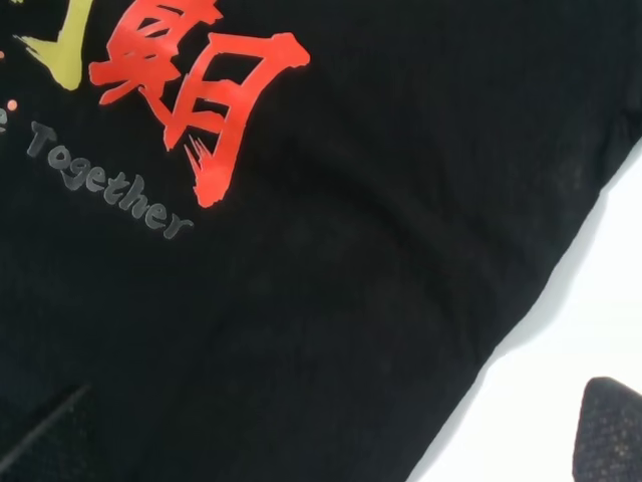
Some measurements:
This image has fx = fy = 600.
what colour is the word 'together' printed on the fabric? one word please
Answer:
grey
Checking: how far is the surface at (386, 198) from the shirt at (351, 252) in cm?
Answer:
2.2 centimetres
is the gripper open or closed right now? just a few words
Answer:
it looks open
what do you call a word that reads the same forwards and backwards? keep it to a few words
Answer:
a palindrome
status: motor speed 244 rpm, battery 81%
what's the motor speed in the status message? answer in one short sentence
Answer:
the motor speed is 244 rpm.
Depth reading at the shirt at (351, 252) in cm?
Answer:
21.0 centimetres
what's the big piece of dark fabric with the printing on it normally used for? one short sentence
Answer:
it looks like a t-shirt, which is worn on the upper body.
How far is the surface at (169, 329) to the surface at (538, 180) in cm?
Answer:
13.9 centimetres
